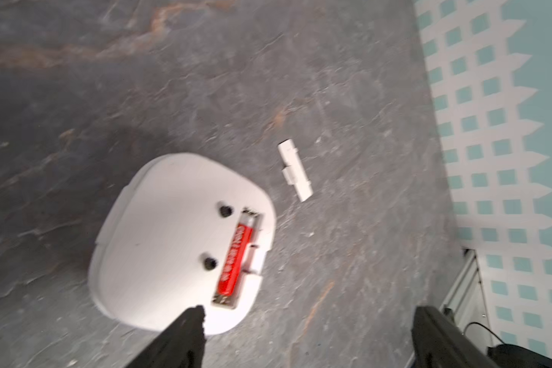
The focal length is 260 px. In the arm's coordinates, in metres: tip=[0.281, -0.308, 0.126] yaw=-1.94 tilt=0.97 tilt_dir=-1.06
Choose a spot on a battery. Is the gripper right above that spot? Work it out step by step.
Battery: pixel (244, 229)
Going straight down, the gripper lands at: (216, 293)
Error right in the picture ≈ 0.016 m
Error up in the picture ≈ 0.034 m
Picture right, in the arm's axes = (cos(yaw), sin(yaw)) = (cos(-1.94), sin(-1.94)) = (-0.361, -0.933)
Picture up, in the arm's axes = (-sin(yaw), cos(yaw)) = (0.933, -0.361)
Move = error right · picture right + error up · picture up = 0.016 · (-0.361, -0.933) + 0.034 · (0.933, -0.361) = (0.026, -0.027) m
Goal = tip + move = (0.281, -0.308) + (0.026, -0.027) = (0.307, -0.335) m
Distance to move = √(0.026² + (-0.027)²) = 0.037 m
Lined up (within 0.02 m)? 0.037 ≥ 0.02, so no
